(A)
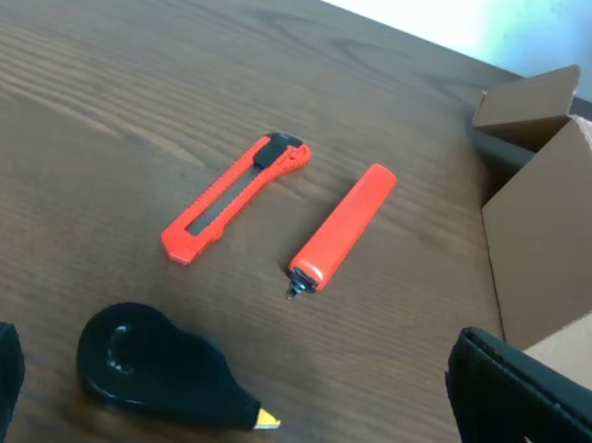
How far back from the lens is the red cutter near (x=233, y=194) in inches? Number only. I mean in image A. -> 11.6
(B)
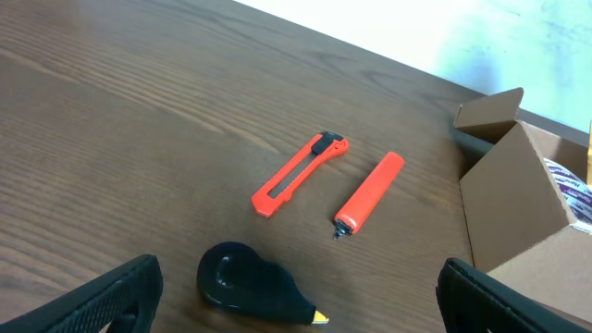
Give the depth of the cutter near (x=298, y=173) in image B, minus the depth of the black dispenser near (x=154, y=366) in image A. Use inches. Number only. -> 3.5
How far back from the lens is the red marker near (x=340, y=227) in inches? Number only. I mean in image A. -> 10.6
